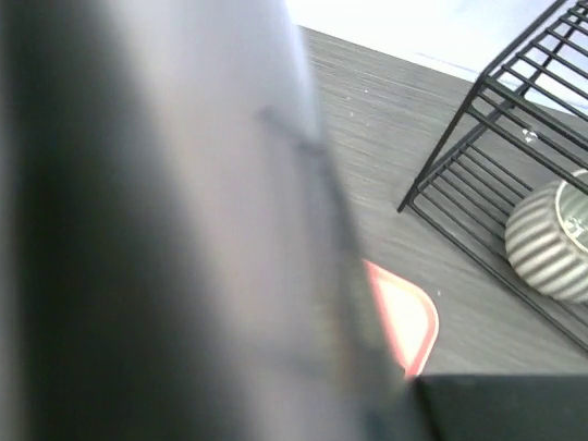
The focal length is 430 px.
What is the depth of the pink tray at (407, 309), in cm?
37.3
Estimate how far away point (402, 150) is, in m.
0.45
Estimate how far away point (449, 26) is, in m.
0.49
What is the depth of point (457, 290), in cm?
38.7
